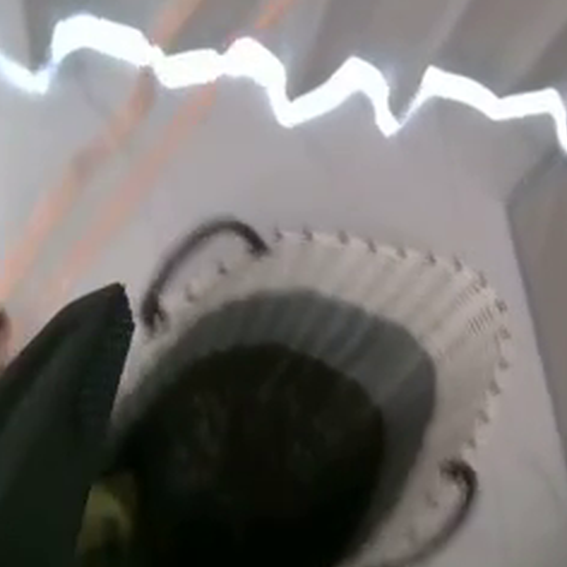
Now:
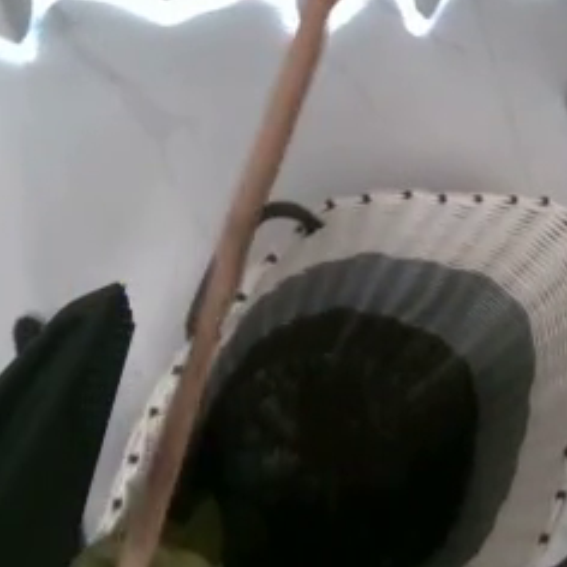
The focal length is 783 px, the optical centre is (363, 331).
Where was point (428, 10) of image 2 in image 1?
[398, 114]
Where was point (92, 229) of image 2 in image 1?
[67, 244]
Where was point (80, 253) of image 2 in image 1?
[54, 265]
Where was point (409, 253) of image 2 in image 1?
[342, 294]
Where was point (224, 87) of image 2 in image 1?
[209, 144]
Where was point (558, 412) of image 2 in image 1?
[444, 443]
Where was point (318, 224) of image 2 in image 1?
[266, 251]
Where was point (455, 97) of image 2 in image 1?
[410, 187]
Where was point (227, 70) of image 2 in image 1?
[213, 130]
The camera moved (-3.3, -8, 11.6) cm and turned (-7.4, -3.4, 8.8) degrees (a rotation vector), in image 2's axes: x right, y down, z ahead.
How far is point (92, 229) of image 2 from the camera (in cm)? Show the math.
In image 1: (67, 244)
Lens distortion: small
With the camera's turn undone = (67, 244) rotated by (7.4, 3.4, -8.8) degrees = (96, 186)
Parallax in y = 186 − 229 = -43 px
Pixels from centre = 186 − 331 = -145 px
Depth = (focal length × move down − pixels from centre × move ahead) ÷ parallax = (783 × (-8) − (-145) × 11.6) ÷ (-43) = (-6264 − (-1682)) ÷ (-43) = -4582 ÷ (-43) = 106.6 cm
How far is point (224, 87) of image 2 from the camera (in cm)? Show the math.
In image 1: (209, 144)
Lens distortion: small
With the camera's turn undone = (209, 144) rotated by (7.4, 3.4, -8.8) degrees = (216, 60)
Parallax in y = 60 − 87 = -27 px
Pixels from centre = 60 − 331 = -271 px
Depth = (focal length × move down − pixels from centre × move ahead) ÷ parallax = (783 × (-8) − (-271) × 11.6) ÷ (-27) = (-6264 − (-3143.6)) ÷ (-27) = -3120.4 ÷ (-27) = 115.6 cm
